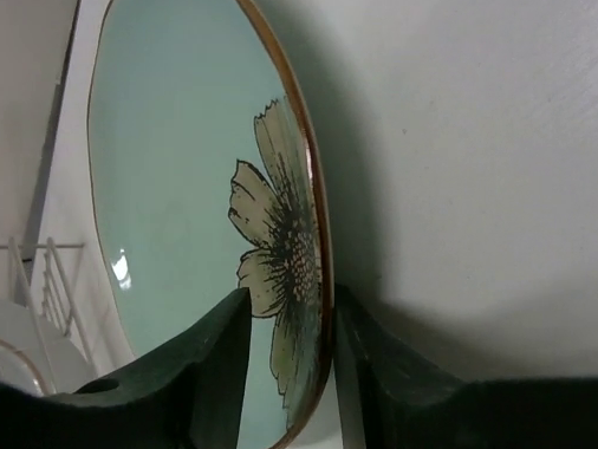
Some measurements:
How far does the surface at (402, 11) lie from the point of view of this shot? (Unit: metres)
0.116 m
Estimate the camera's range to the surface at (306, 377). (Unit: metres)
0.139 m
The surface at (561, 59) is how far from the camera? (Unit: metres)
0.089 m
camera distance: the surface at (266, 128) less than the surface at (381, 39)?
no
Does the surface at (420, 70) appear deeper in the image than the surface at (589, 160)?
yes
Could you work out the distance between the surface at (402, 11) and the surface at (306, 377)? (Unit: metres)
0.104 m
